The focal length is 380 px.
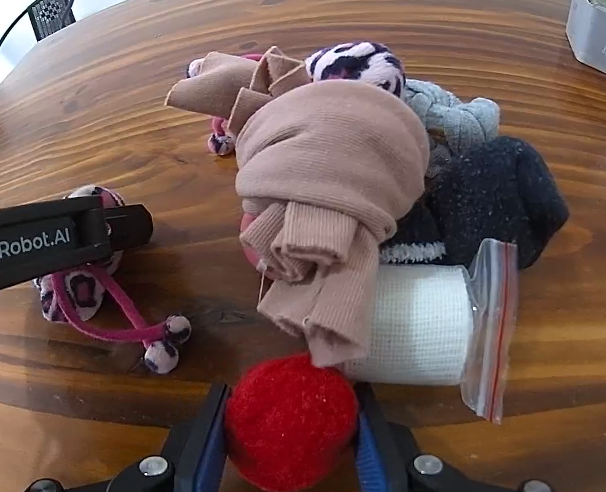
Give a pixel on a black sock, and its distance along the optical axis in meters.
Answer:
(499, 198), 0.102 meters

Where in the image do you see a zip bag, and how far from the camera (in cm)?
(426, 333), 9.7 cm

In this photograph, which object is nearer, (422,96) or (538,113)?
(422,96)

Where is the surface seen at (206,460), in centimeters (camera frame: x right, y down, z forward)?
(-2.3, 5.0, 7.6)

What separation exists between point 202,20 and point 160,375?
0.36 metres

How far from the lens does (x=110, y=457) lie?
0.12 m

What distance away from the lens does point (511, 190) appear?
102 millimetres

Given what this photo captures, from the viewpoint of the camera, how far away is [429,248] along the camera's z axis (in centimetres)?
11.4

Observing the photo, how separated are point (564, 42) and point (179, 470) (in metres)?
0.41

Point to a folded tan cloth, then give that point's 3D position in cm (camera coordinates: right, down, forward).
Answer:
(327, 186), at (0.6, -1.4, 8.9)

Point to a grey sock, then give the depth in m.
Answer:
(456, 115), 0.148 m

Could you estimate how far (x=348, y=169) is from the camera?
88 millimetres

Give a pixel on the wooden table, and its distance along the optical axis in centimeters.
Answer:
[604,223], 14.7 centimeters

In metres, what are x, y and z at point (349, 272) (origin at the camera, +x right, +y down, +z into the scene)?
(0.011, 0.006, 0.087)

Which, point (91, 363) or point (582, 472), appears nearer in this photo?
point (582, 472)

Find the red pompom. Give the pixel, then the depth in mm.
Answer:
[289, 422], 92 mm

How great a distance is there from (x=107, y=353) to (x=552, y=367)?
0.19 m

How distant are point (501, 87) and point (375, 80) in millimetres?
143

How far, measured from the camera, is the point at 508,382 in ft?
0.39

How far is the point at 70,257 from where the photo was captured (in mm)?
100

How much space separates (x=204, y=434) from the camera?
8.5 cm

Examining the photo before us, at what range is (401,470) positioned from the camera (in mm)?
72

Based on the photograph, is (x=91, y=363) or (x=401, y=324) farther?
(x=91, y=363)
